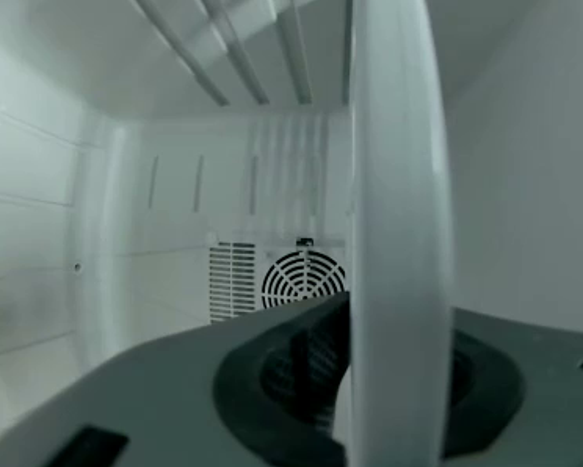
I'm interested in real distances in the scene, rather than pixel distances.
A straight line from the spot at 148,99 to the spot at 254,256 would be 185mm long.
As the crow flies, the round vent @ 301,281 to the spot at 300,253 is 27mm.
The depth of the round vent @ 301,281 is 231mm.
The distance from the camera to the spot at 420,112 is 54mm.
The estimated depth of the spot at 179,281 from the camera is 269mm.
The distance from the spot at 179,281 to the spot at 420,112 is 282mm.
